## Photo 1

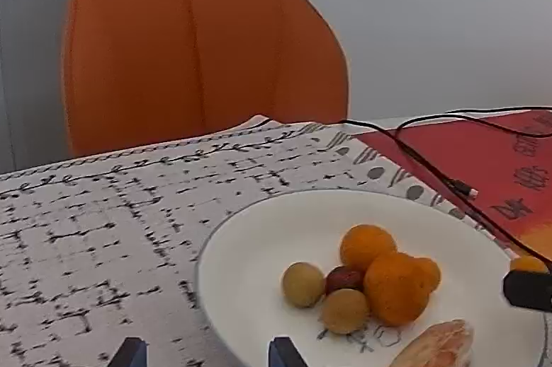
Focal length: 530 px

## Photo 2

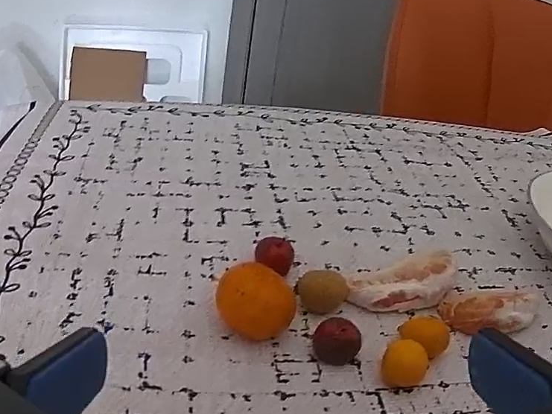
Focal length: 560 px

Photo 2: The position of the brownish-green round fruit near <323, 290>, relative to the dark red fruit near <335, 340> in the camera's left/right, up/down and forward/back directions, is 0.4 centimeters left, 2.1 centimeters up and 3.3 centimeters forward.
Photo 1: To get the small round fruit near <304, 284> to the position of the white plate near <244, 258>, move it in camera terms 3.4 centimeters left, 1.4 centimeters up and 1.5 centimeters forward.
